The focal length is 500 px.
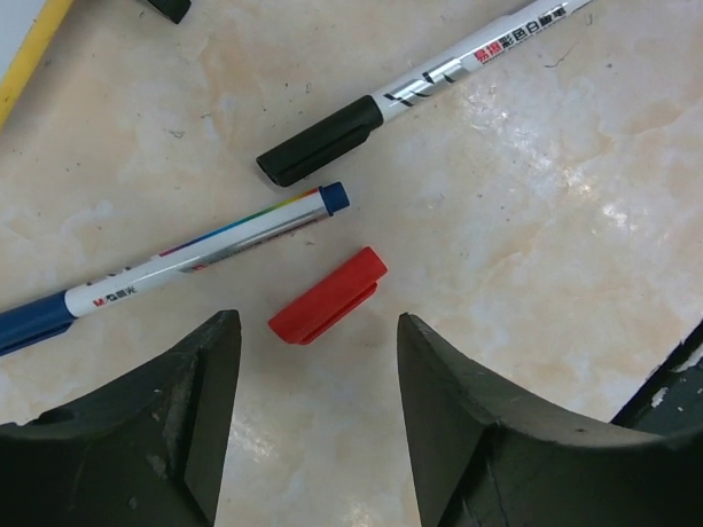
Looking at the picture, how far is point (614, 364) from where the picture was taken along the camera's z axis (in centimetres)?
17.5

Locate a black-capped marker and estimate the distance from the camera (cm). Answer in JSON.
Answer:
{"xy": [416, 92], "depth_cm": 15.5}

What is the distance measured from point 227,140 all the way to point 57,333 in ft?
0.296

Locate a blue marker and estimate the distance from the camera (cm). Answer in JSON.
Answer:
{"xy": [153, 269], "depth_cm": 15.8}

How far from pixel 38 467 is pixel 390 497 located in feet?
0.504

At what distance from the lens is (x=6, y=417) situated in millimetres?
171

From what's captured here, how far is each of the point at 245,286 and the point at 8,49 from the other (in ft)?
0.325

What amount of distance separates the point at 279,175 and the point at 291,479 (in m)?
0.107

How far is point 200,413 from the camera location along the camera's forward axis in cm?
9.9

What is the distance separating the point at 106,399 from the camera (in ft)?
0.263

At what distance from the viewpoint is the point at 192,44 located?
16.1cm

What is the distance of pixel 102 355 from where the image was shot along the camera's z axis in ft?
0.557

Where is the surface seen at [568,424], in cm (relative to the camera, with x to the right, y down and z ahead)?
(3.5, 2.6, 8.3)

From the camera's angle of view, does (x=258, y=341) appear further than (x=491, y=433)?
Yes

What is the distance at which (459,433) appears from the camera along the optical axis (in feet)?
0.270

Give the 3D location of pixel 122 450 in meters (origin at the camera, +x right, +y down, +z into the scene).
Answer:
(-0.028, 0.023, 0.058)

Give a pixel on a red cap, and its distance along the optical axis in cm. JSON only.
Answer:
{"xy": [328, 295], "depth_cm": 16.4}

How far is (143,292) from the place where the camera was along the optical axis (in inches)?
6.62
